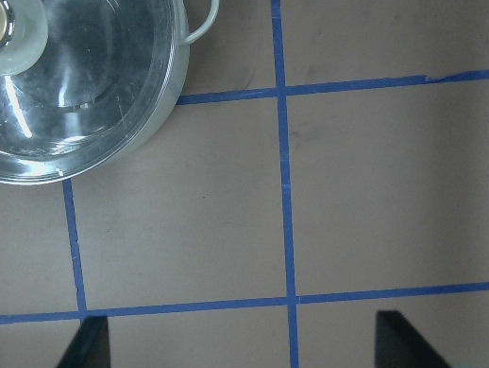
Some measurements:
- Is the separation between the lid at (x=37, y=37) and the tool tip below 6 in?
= No
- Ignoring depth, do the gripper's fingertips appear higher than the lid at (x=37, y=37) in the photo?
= No
